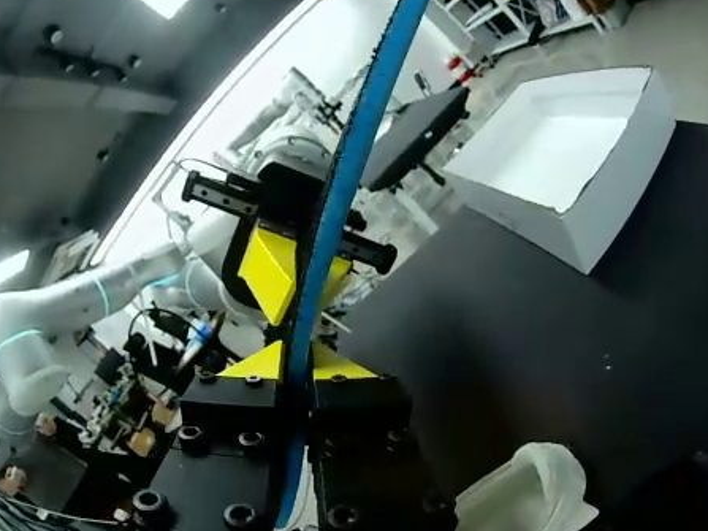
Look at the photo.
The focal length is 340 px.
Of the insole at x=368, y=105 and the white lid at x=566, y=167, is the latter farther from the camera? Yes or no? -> yes
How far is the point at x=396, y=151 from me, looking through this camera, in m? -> 1.539 meters
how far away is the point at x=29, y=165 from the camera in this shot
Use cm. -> 217.2 centimeters
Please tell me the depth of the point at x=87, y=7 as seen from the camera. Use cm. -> 143.8 centimeters
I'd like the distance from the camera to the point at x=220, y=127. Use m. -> 4.163 meters
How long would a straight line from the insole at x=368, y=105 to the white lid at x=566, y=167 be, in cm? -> 56.2 centimeters
